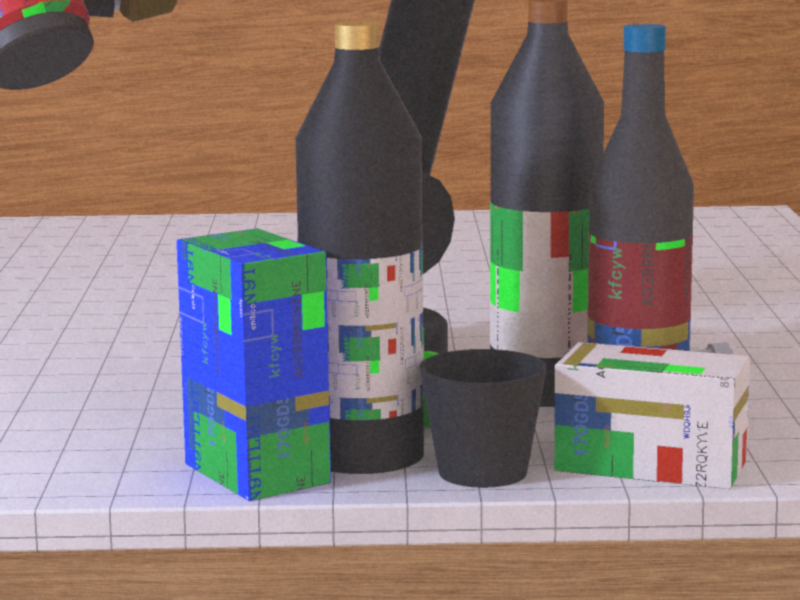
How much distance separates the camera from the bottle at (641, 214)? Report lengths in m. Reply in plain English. Along the camera's viewing axis, the bottle at (641, 214) is 1.39 m out.
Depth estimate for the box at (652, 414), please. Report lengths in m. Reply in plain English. The z-distance from the camera to the box at (652, 414) is 1.33 m.
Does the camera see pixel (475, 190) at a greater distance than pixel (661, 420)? Yes.
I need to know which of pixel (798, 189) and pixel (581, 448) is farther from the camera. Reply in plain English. Comparing how far pixel (798, 189) and pixel (581, 448) are from the camera, the farther is pixel (798, 189).
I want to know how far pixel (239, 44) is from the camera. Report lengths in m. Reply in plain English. The range from the camera to pixel (239, 44) is 4.11 m.
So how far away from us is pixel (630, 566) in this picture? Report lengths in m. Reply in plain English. Seen from the camera, pixel (630, 566) lies at a depth of 3.63 m.
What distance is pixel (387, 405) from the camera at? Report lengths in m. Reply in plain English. The camera sees pixel (387, 405) at a depth of 1.36 m.
